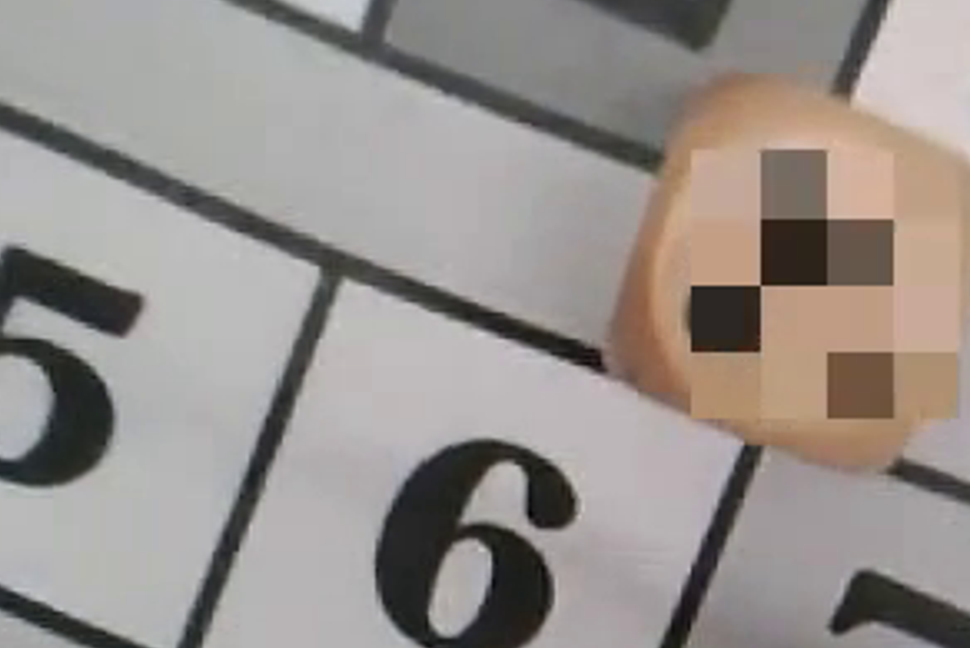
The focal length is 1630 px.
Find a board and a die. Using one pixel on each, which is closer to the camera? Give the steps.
Board: at (164, 540), depth ≈ 17.1 cm
Die: at (805, 264), depth ≈ 13.9 cm
Compare the depths: 13.9 < 17.1
Answer: die
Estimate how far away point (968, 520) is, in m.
0.171
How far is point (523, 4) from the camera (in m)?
0.165
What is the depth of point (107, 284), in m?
0.168
